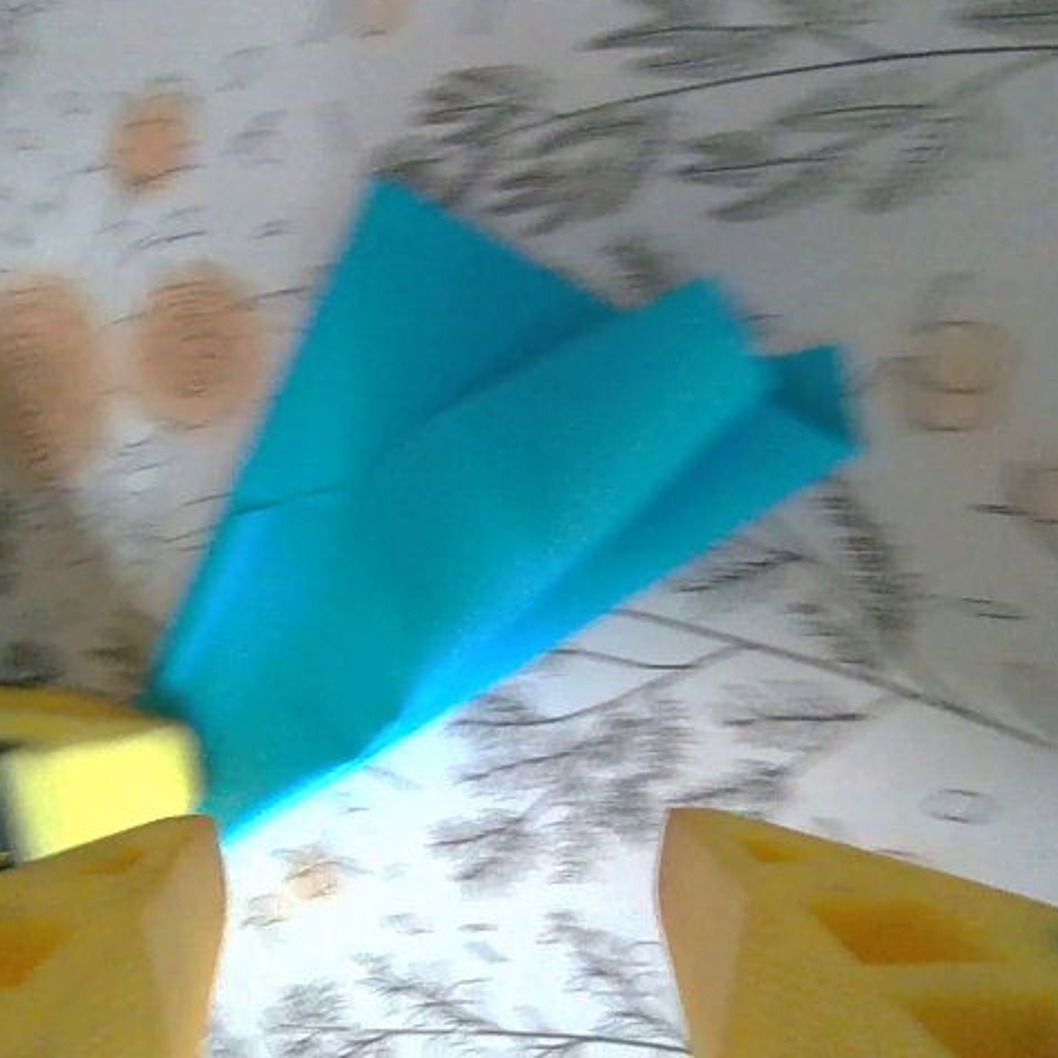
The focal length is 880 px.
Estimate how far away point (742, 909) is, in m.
0.07
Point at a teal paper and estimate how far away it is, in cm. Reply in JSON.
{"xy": [494, 454], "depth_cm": 12.7}
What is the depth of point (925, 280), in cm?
10.7
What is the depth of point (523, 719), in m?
0.14
